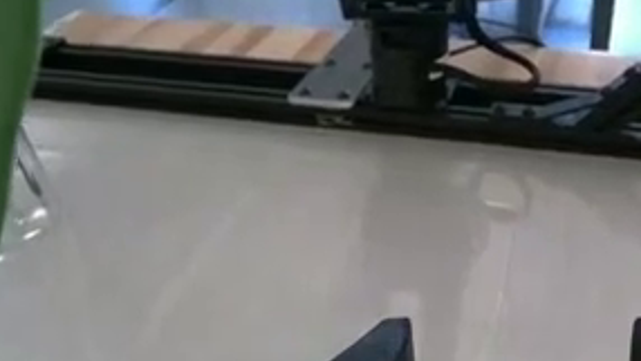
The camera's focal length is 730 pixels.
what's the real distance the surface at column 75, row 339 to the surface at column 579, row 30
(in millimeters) 2460
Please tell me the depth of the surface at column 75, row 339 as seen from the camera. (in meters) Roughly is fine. 0.39
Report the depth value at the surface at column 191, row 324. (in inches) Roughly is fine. 15
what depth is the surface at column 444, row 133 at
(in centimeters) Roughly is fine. 51
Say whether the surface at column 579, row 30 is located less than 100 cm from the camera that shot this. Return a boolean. false
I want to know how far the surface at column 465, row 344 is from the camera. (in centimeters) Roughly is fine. 35
